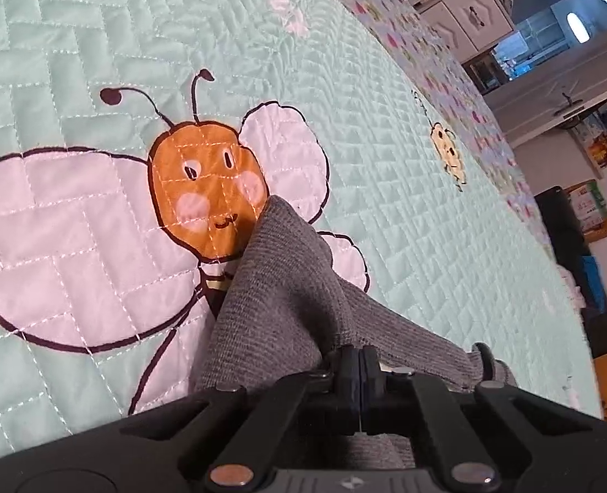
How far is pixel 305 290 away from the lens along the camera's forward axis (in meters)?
0.139

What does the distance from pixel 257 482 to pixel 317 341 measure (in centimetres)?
8.1

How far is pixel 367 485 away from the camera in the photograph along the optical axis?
0.060 meters

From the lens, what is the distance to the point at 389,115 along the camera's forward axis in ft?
1.184

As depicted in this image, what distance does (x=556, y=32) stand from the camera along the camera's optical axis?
3.103 m

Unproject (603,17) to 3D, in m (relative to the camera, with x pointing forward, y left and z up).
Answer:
(2.288, -2.384, 1.930)

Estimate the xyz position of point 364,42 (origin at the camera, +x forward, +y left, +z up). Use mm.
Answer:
(416, -63, 230)

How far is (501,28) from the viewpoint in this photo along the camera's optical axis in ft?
5.764

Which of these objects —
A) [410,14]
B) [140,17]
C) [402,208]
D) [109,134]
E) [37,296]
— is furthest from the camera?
[410,14]

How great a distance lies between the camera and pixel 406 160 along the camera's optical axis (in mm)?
337

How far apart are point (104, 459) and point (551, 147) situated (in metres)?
2.861

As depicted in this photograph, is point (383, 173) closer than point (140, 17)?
No

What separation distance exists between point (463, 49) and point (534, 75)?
3.519 ft

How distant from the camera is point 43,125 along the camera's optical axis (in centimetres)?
10.5

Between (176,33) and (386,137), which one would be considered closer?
(176,33)

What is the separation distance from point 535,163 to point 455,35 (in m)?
1.045

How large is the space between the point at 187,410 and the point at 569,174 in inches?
105.10

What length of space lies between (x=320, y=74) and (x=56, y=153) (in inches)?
8.55

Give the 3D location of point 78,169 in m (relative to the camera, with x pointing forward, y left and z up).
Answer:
(0.111, 0.069, 0.023)

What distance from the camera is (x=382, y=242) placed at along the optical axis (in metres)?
0.236

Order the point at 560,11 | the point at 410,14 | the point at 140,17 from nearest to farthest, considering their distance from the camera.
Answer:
the point at 140,17
the point at 410,14
the point at 560,11

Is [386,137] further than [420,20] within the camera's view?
No

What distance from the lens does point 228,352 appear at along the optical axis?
0.114 meters
